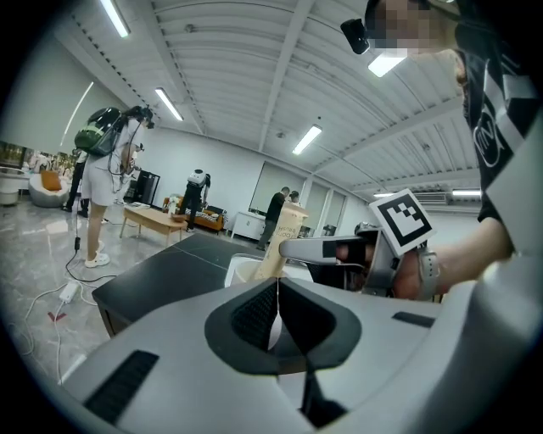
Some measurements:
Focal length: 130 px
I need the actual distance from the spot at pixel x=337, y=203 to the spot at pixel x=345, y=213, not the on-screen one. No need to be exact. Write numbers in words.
Forty-eight centimetres
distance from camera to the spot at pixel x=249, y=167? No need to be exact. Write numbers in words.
Three hundred eighty-two centimetres
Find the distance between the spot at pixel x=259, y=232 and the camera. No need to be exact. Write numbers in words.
Three hundred fifty-two centimetres
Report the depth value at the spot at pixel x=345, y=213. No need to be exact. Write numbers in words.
Four hundred twenty-nine centimetres
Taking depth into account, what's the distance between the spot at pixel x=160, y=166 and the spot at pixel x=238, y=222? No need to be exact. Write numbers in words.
Three hundred twelve centimetres
